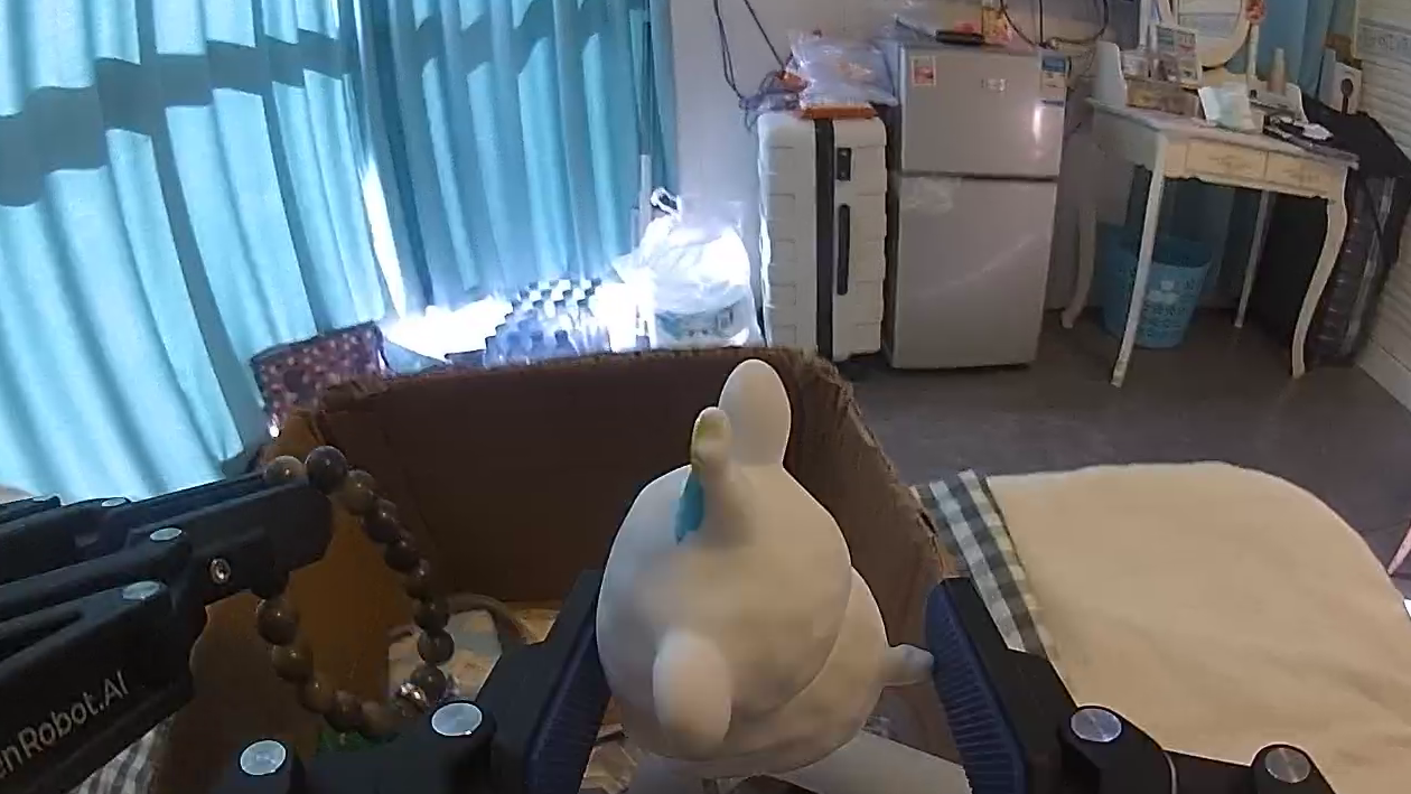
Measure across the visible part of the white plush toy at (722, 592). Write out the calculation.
Physical size ≈ 3.9 cm
Edge pixels: (602, 658), (838, 529)
Apparent size = √((838 − 602)² + (658 − 529)²) = 269 px
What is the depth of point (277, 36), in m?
1.193
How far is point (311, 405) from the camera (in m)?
0.244
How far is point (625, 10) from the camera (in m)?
1.613
